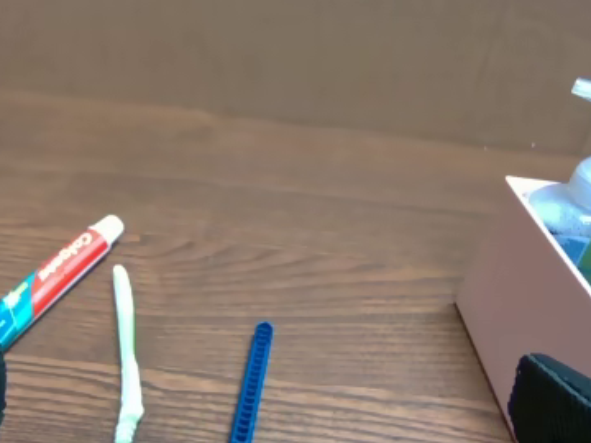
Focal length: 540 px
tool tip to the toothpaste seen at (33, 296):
0.256 metres
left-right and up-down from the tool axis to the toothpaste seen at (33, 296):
left: 0.131 metres, down: 0.124 metres
